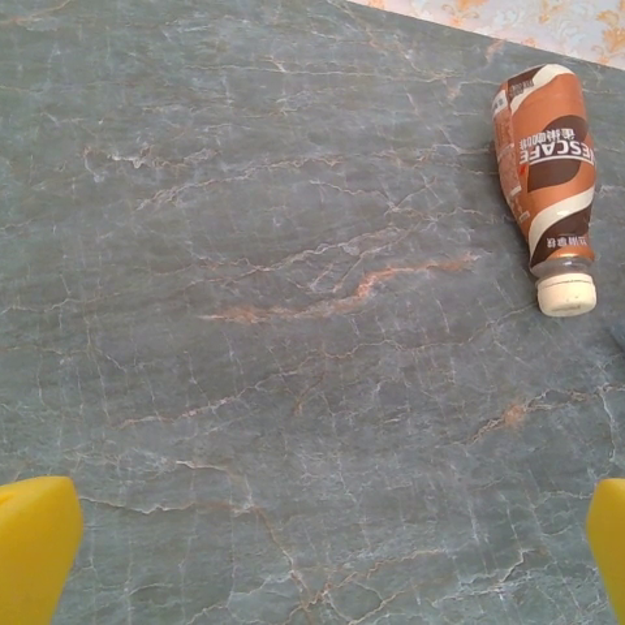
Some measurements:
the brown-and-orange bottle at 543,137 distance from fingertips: 0.301 meters
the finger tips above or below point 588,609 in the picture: above
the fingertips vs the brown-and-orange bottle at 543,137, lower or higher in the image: lower
